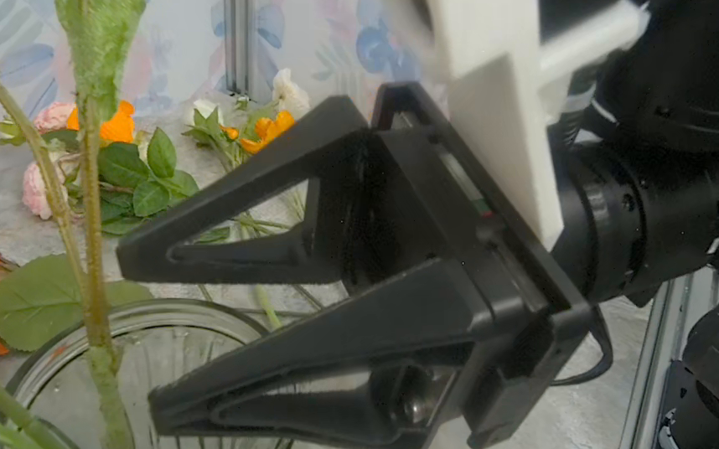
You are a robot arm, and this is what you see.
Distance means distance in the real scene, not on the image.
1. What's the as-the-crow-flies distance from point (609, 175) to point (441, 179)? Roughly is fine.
around 6 cm
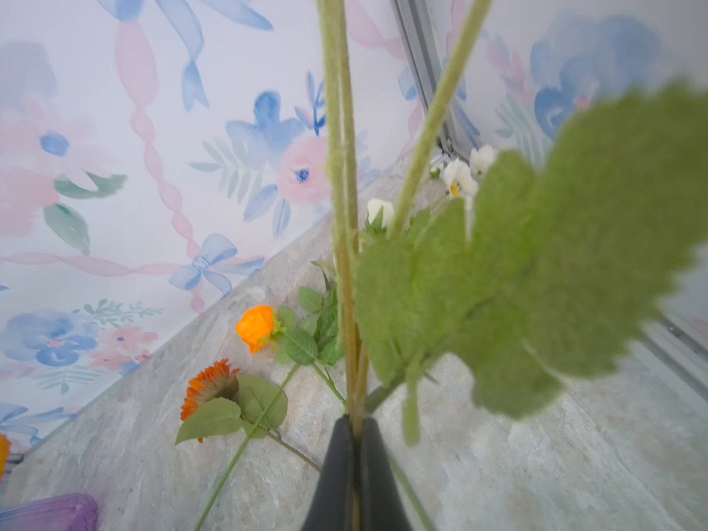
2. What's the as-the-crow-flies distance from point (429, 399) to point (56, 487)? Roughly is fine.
around 76 cm
